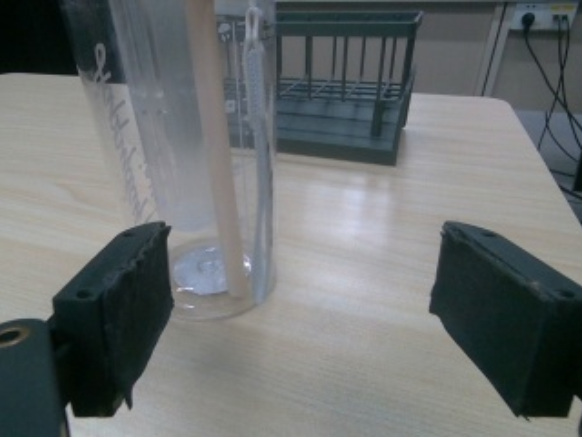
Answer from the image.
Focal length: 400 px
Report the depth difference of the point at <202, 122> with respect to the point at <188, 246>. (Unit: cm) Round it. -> about -3cm
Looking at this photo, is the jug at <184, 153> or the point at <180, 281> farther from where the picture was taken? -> the point at <180, 281>
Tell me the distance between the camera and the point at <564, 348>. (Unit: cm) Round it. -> about 7cm
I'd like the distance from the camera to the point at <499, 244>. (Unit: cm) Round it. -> about 9cm
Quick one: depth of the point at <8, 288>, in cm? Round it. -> about 20cm
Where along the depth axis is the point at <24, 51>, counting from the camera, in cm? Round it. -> about 126cm
